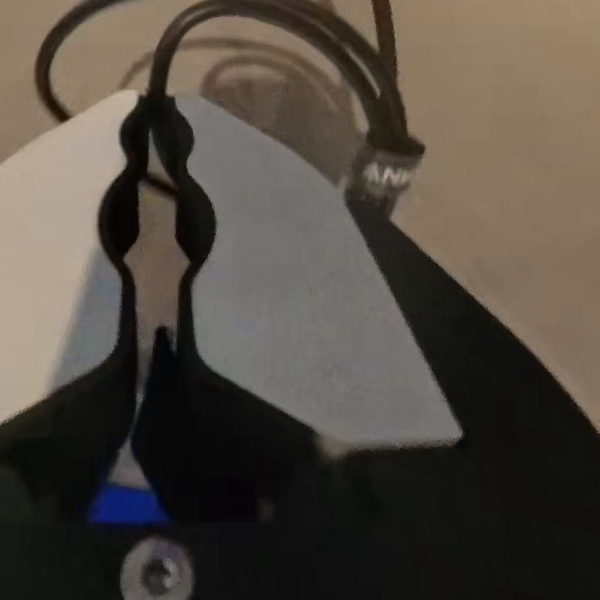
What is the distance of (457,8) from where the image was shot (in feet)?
0.69

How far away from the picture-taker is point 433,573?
2.40 inches

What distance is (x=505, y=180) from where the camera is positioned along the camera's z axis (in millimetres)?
240

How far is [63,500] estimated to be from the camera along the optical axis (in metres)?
0.30

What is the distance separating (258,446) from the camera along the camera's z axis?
0.08 meters

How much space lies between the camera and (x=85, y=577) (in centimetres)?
5.4
